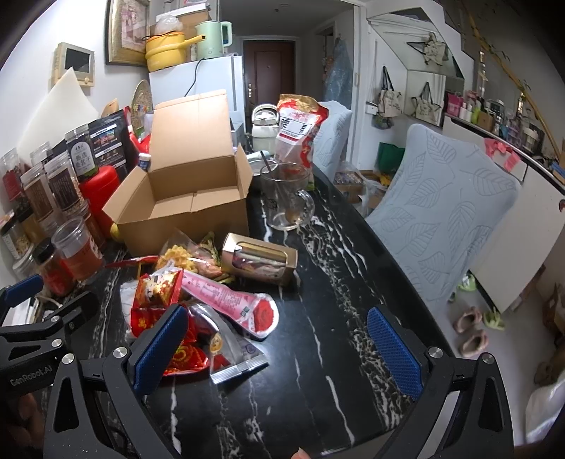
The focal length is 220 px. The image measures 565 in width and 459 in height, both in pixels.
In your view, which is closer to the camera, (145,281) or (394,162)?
(145,281)

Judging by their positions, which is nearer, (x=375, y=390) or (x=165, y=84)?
(x=375, y=390)

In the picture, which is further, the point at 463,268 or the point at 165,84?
the point at 165,84

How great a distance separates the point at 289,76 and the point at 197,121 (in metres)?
3.634

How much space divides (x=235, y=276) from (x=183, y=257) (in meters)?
0.083

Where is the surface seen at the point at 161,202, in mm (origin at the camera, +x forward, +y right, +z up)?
(505, -306, 102)

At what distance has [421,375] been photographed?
53 mm

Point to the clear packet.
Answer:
(230, 348)

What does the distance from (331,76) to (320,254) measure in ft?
7.372

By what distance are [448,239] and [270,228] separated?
501 millimetres

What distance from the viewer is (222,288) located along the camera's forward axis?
0.890 ft

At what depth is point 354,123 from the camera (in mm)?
1816

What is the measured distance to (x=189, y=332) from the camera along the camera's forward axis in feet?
0.720

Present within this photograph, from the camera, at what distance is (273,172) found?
1.301 feet

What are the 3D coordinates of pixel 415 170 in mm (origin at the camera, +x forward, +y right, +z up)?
(586, 452, 235)

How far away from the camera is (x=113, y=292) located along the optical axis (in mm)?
292

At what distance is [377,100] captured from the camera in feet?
5.260

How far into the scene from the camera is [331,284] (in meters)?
0.314
